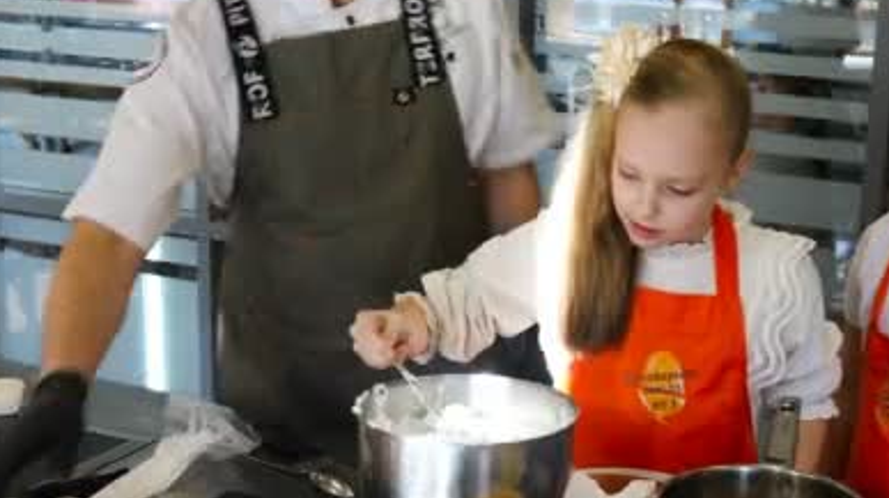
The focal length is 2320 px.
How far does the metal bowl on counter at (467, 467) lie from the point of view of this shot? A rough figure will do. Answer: Around 2.20m.
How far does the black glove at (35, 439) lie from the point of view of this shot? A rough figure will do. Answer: Around 2.48m.
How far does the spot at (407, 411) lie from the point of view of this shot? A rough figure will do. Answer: Around 2.42m.
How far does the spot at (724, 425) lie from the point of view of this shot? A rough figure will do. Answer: Around 2.87m.
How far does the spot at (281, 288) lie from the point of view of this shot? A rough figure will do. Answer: Around 3.13m.
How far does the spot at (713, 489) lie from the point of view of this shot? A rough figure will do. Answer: Around 2.40m.
